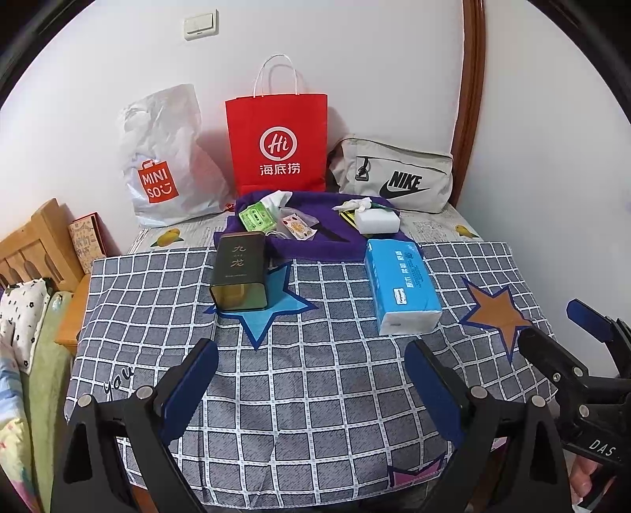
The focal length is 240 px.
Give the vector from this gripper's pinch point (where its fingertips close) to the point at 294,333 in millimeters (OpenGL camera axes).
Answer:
(-23, -48, -199)

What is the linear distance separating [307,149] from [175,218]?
0.354m

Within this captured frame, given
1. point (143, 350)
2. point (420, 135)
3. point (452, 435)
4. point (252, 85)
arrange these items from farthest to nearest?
point (420, 135), point (252, 85), point (143, 350), point (452, 435)

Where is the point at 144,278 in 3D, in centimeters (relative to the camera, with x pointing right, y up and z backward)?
(-32.3, -0.8, -38.7)

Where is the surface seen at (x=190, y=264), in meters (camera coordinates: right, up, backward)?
(-0.223, 0.017, -0.408)

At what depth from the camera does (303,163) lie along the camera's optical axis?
53.3 centimetres

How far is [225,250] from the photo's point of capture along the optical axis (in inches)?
14.24

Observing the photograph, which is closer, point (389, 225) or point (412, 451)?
point (412, 451)

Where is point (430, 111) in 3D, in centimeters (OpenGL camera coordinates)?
(38.2, 52.0, -57.5)

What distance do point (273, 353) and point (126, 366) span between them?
22.9 cm

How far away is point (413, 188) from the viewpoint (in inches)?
21.82

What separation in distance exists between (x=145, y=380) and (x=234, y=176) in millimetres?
520

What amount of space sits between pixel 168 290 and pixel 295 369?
26.3cm

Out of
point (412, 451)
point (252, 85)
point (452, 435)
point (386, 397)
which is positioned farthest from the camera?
point (252, 85)

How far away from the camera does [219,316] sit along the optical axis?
34.8cm

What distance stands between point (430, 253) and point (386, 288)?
8.09 inches

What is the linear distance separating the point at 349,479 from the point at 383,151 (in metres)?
0.645

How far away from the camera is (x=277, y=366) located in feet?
0.944

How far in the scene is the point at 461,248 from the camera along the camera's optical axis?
46.2 centimetres

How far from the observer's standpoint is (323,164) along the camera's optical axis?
1.780ft

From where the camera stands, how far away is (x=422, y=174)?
21.49 inches

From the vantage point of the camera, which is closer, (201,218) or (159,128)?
(159,128)

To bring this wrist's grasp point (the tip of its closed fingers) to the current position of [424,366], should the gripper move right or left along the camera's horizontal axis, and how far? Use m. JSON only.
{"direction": "right", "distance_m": 0.048}

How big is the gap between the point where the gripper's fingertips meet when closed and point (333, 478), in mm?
194

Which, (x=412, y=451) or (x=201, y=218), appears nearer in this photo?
(x=412, y=451)

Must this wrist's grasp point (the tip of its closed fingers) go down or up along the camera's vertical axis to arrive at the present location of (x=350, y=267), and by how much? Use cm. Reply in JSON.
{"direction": "up", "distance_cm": 4.7}

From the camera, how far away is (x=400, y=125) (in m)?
0.607
